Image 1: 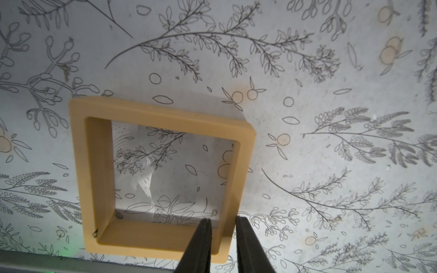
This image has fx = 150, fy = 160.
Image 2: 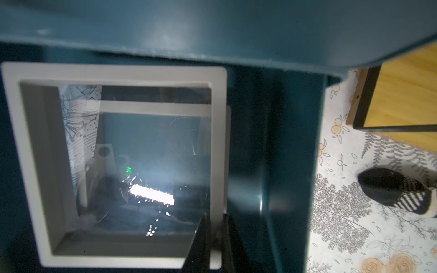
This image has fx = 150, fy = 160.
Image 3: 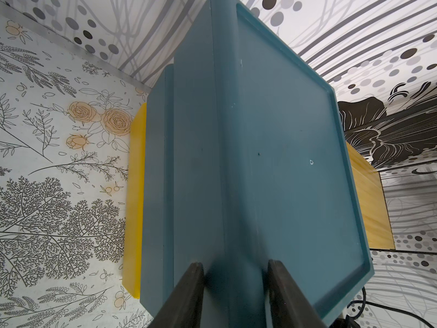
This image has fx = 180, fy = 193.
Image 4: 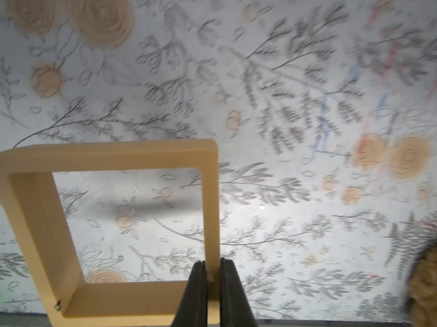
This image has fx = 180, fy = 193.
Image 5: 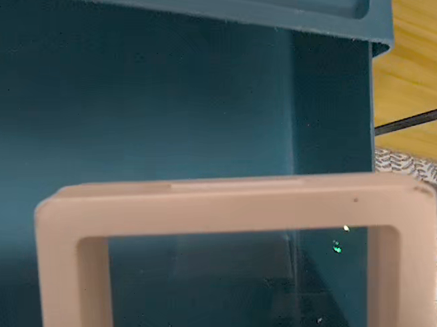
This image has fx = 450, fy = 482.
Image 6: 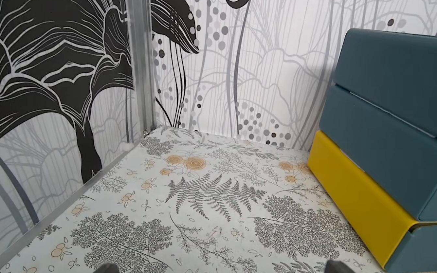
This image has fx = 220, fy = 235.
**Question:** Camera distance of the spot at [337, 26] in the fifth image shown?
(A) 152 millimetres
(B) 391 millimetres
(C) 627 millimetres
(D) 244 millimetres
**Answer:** (A)

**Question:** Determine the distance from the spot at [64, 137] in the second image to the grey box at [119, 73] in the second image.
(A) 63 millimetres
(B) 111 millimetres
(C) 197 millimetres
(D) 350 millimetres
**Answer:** (A)

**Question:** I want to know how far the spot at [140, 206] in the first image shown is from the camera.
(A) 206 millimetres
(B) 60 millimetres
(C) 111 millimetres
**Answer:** (C)

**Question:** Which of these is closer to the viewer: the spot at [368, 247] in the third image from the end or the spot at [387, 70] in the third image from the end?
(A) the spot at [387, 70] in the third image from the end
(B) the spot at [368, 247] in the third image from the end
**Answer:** (A)

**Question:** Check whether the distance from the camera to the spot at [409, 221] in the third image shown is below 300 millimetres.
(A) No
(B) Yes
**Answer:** (A)

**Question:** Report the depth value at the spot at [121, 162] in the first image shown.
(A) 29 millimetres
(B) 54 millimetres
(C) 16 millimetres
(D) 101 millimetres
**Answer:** (D)

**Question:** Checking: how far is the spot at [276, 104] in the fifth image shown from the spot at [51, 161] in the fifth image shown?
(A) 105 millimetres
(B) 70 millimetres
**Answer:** (A)

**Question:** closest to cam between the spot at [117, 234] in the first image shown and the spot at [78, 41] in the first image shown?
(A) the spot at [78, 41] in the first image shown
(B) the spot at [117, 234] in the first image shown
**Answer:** (A)

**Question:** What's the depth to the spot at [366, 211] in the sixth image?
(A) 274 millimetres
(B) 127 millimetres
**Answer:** (A)

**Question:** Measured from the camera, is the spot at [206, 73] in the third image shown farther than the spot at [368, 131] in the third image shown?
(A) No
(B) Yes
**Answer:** (A)

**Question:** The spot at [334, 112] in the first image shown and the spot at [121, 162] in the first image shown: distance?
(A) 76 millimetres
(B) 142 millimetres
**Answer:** (B)

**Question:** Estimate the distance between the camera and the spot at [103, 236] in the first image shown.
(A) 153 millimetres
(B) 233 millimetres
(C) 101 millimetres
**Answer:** (C)

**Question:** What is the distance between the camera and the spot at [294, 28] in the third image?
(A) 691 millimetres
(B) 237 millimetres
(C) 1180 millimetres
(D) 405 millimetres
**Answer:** (B)

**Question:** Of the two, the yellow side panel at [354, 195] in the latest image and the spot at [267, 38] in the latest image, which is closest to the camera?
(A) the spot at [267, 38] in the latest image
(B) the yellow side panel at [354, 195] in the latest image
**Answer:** (B)

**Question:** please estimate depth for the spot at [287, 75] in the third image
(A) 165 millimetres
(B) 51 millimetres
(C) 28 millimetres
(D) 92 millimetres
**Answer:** (A)

